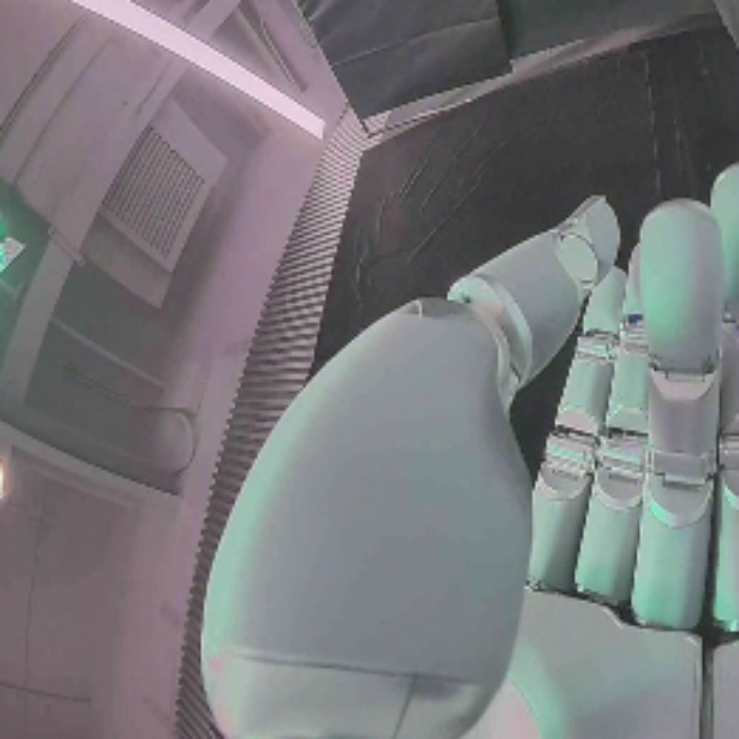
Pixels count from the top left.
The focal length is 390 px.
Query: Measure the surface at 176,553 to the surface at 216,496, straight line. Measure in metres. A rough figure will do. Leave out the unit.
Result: 0.32
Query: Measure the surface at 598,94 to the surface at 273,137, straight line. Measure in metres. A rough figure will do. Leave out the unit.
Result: 2.10
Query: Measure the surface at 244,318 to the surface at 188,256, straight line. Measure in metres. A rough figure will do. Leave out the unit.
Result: 0.62
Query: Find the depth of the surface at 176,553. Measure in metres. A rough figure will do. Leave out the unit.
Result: 1.46
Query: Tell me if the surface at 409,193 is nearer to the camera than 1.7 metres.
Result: Yes
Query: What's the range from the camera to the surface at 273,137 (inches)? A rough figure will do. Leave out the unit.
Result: 94
